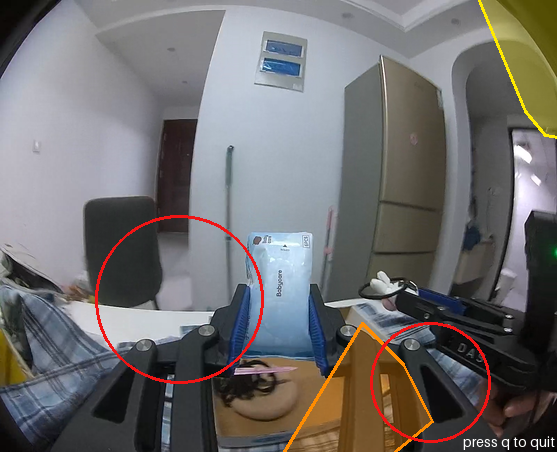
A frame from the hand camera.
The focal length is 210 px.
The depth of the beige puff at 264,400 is 176 mm.
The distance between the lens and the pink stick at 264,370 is 189 mm.
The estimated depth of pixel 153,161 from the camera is 3229 mm.
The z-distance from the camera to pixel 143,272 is 854 mm.
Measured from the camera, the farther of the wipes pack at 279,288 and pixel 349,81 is pixel 349,81.
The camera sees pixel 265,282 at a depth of 115 mm.
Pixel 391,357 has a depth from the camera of 62 mm.
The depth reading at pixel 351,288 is 1178 mm.
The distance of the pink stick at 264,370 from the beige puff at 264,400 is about 37 mm.
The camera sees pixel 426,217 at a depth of 985 mm.
